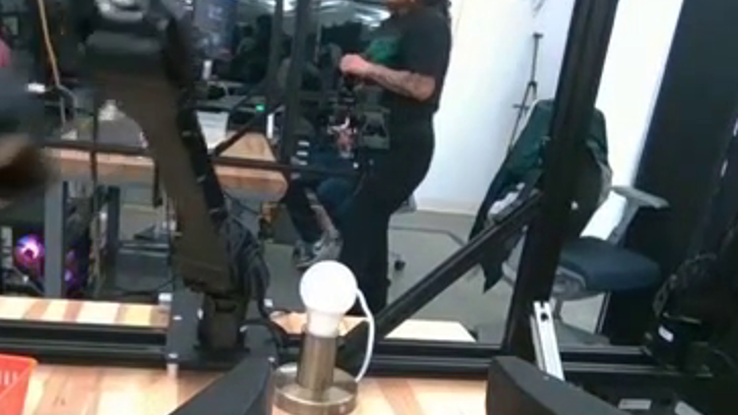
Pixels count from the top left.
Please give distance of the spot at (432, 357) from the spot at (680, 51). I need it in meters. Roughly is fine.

Estimated: 2.54 m.

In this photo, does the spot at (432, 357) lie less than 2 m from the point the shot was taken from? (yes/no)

yes

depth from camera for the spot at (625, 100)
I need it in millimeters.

About 3276 mm from the camera.

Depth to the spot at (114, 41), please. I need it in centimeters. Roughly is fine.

Around 48 cm.

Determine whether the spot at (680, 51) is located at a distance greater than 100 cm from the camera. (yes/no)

yes

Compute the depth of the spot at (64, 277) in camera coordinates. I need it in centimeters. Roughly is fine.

213 cm or so.

